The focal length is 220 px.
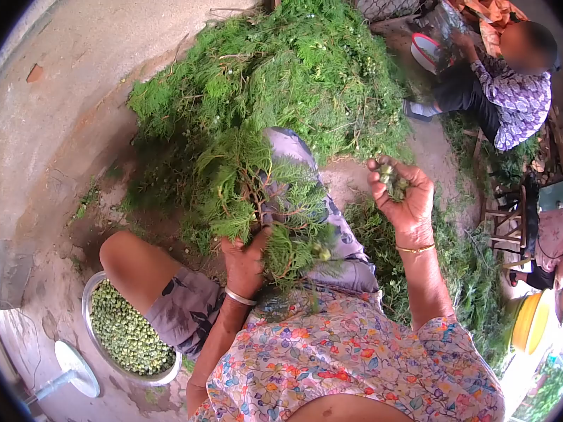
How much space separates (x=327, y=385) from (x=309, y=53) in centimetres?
83.8

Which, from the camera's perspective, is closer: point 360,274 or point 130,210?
point 360,274

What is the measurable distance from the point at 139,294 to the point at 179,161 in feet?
1.85

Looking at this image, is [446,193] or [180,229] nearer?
[180,229]

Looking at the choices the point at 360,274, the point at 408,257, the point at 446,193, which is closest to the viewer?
the point at 408,257

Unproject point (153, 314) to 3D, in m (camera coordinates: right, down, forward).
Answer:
(-0.224, 0.179, 0.295)

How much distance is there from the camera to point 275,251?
11.84 inches

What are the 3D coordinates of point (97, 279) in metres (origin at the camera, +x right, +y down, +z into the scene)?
(-0.680, 0.252, 0.550)

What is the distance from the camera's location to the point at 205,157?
1.379ft

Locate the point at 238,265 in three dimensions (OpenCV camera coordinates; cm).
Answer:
(-6.1, 7.8, 29.7)

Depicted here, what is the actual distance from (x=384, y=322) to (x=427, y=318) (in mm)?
113

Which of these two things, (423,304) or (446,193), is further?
(446,193)

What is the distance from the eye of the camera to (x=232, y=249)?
0.996 feet

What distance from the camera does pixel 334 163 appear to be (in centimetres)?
79.6

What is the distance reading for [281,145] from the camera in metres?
0.33

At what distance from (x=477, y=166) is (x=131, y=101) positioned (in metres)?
1.73

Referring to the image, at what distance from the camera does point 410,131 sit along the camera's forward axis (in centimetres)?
84.9

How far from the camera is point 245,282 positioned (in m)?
0.29

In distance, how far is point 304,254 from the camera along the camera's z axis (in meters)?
0.30

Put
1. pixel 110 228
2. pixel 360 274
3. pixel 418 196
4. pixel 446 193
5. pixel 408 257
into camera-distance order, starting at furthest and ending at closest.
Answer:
pixel 446 193, pixel 110 228, pixel 360 274, pixel 408 257, pixel 418 196

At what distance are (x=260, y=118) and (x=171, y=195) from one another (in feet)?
1.38

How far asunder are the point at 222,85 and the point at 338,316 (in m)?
0.69

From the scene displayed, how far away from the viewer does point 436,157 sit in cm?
84.6
